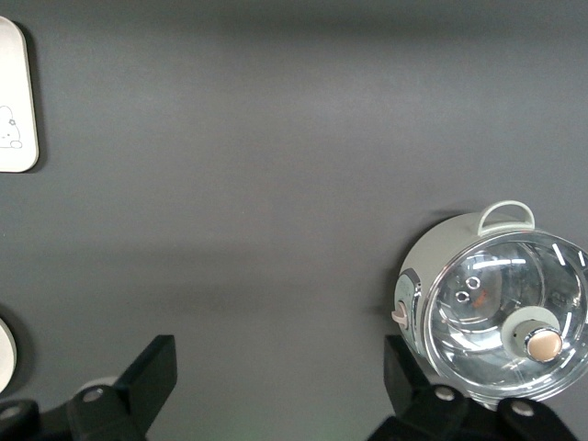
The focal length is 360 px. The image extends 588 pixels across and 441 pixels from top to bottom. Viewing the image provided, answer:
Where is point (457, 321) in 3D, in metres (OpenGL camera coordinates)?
(0.221, -0.135, -0.483)

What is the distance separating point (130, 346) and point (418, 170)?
56.2 cm

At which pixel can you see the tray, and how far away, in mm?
(14,101), 531 mm

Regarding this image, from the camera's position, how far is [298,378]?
0.619m

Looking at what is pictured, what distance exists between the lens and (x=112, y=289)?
590mm

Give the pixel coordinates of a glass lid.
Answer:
(496, 308)

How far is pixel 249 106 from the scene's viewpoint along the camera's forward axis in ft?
1.738

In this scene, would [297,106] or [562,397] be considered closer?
[297,106]

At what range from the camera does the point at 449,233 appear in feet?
1.603

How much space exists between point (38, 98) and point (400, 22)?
549mm

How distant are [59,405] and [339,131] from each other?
2.245 feet

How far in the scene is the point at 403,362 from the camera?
0.124 m

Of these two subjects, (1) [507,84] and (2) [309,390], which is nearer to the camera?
(1) [507,84]

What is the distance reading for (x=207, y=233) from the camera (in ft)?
1.867

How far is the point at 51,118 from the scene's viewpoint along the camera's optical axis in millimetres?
537

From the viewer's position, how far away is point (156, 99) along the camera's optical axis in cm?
52.9

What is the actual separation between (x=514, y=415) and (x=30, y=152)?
0.667 m

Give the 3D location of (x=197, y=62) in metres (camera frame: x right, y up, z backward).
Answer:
(-0.144, 0.234, -0.519)

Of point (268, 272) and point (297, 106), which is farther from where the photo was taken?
point (268, 272)
